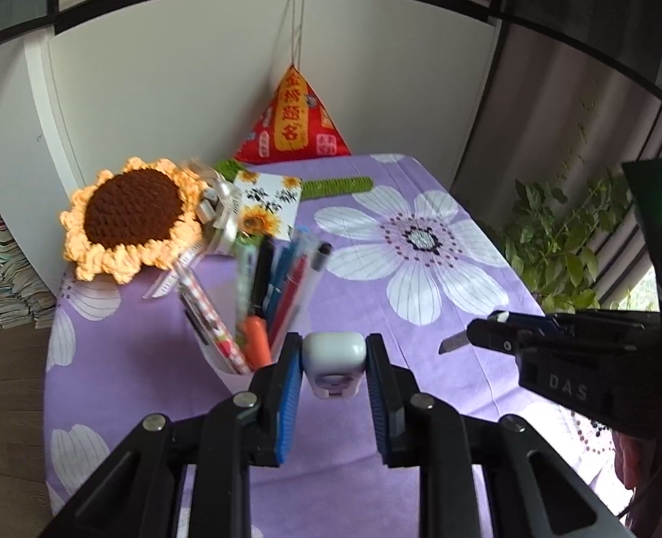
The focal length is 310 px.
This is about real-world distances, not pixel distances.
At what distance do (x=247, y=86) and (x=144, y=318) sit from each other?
0.491 m

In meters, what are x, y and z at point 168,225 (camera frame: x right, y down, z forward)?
(-0.181, -0.048, 0.303)

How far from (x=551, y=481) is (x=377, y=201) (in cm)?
40.9

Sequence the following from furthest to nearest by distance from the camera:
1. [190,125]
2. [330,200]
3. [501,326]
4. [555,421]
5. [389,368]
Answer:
1. [190,125]
2. [330,200]
3. [555,421]
4. [501,326]
5. [389,368]

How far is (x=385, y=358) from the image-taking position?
0.336 feet

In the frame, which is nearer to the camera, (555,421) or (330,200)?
(555,421)

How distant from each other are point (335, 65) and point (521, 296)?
1.858ft

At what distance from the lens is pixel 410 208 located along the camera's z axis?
422mm

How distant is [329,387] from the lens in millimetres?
119

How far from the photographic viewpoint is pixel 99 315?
26.4cm

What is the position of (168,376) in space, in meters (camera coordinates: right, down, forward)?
(-0.148, 0.098, 0.236)

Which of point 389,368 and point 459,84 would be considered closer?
point 389,368

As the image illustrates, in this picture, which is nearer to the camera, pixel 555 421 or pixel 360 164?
pixel 555 421

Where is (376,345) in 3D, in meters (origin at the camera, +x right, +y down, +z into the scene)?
(0.017, 0.029, 0.111)

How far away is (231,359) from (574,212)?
63.3 cm

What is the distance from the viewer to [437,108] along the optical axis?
0.707 metres

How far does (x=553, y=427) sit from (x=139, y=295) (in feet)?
1.528

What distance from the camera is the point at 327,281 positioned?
326 mm

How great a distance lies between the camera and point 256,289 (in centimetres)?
19.5

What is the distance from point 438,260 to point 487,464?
12.63 inches

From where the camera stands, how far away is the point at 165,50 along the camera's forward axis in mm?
395

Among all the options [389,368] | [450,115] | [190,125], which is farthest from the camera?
[450,115]

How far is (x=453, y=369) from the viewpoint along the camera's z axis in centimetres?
26.7
